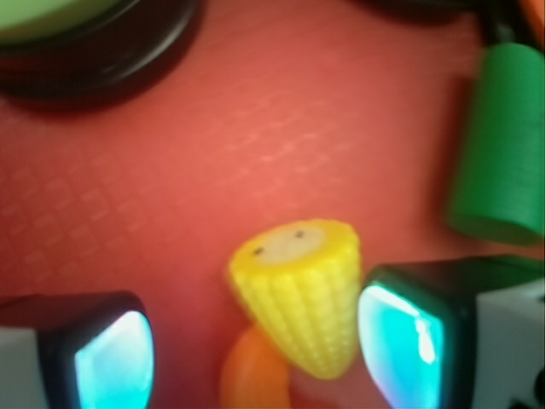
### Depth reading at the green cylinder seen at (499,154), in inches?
3.0

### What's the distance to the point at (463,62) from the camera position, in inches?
4.1

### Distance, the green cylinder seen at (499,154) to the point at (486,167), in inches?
0.2

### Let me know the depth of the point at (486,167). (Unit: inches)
3.0

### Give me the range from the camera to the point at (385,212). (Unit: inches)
3.7

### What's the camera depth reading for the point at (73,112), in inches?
3.3

